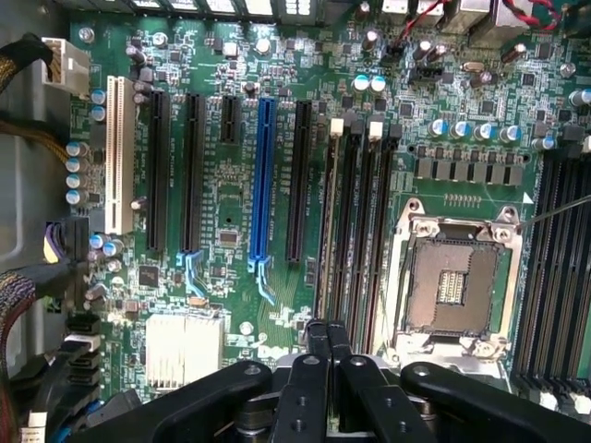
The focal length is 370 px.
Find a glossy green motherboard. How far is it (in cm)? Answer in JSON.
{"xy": [232, 278], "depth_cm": 21.8}
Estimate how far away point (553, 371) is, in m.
0.218
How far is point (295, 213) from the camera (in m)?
0.209
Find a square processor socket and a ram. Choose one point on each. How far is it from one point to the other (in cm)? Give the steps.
Square processor socket: pixel (452, 287), depth ≈ 21.5 cm
Ram: pixel (330, 222), depth ≈ 21.1 cm
Offset in the image plane ≈ 8.3 cm
Depth offset = 21.5 − 21.1 = 0.4 cm
Distance = √(offset in the image plane² + depth offset²) = √(8.3² + 0.4²) = 8.3 cm
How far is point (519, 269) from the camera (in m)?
0.213
